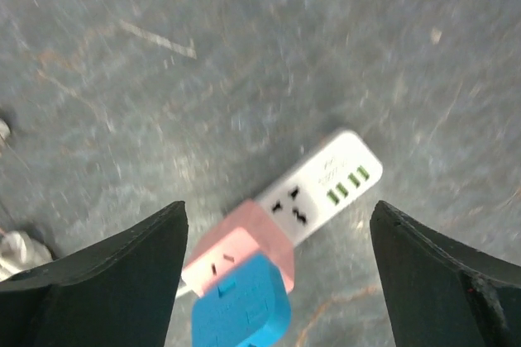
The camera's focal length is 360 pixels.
In an unmirrored copy of the camera image, which side of the white plug at column 334, row 175 would the blue plug at column 241, row 313 appear on: left or right? left
From the camera's view, is it untrue that the blue plug at column 241, row 313 is not to the right of the white plug at column 334, row 175? no
When a scanner sweeps this picture from top to bottom, does it reach the white plug at column 334, row 175 later than the blue plug at column 241, row 313? no
